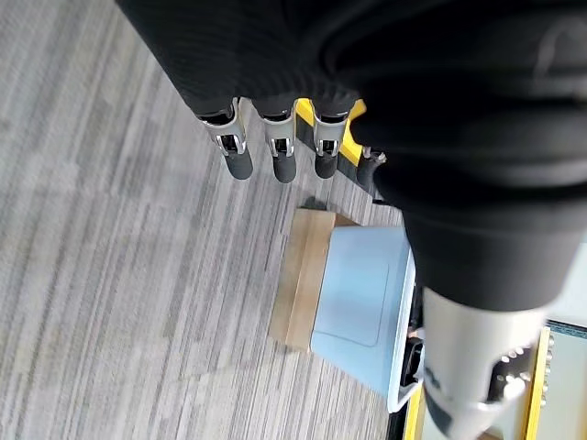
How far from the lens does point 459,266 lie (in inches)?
2.43

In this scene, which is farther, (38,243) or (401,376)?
(401,376)

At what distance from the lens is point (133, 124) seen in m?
0.47

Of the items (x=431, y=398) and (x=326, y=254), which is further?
(x=326, y=254)

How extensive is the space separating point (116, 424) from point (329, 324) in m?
0.45

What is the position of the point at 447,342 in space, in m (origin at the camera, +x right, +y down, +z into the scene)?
(0.038, 0.027, 0.075)

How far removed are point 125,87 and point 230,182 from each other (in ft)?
0.79

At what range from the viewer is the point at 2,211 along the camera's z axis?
373 millimetres

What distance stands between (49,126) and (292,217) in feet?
1.66

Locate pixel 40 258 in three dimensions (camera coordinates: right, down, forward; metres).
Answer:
(-0.370, 0.032, 0.410)

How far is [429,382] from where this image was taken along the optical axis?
8.7 cm

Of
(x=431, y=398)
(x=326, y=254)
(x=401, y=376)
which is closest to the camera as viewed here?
(x=431, y=398)

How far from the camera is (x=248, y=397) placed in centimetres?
74.4

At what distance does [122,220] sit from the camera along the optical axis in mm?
477

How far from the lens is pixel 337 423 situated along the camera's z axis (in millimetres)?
1077

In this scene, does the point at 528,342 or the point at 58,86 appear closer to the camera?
the point at 528,342

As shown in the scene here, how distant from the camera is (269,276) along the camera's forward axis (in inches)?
29.01

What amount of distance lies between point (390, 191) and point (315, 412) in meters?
1.08

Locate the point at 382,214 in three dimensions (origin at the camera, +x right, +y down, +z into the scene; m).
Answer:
(0.322, -0.085, 1.125)

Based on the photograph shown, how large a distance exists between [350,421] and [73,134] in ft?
4.14

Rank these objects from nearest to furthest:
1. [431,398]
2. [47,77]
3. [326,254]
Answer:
1. [431,398]
2. [47,77]
3. [326,254]

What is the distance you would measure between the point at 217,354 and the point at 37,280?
37.1 centimetres

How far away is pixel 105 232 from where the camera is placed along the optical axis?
18.25 inches
